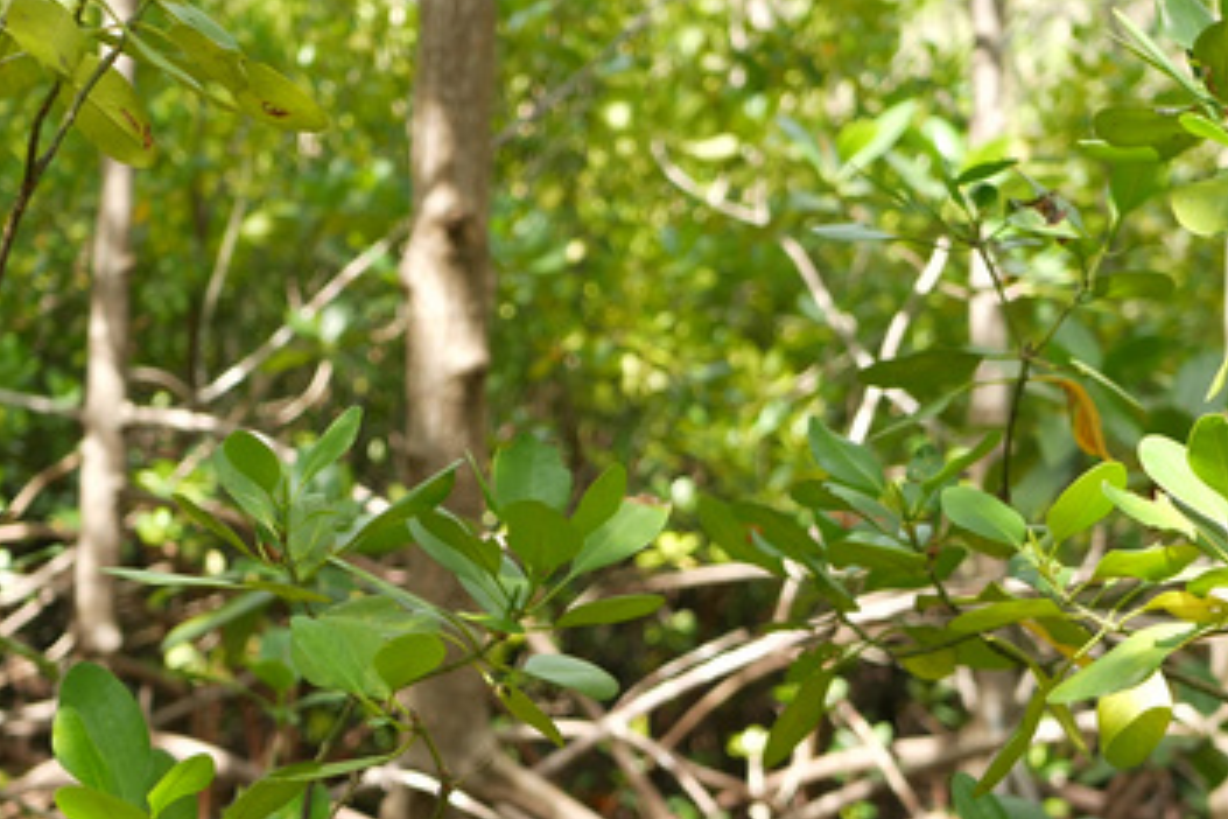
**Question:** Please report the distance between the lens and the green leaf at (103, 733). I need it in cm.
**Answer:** Close to 162.1 centimetres.

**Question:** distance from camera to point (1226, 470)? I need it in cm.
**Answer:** The camera is 156.3 centimetres from point (1226, 470).

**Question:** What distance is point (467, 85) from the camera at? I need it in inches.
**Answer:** Roughly 119.7 inches from the viewpoint.

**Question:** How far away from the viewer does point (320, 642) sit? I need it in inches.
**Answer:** It's about 61.3 inches away.

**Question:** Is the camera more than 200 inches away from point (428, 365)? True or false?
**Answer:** false

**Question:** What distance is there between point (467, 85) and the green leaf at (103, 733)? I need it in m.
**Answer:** Straight line: 1.569 metres.

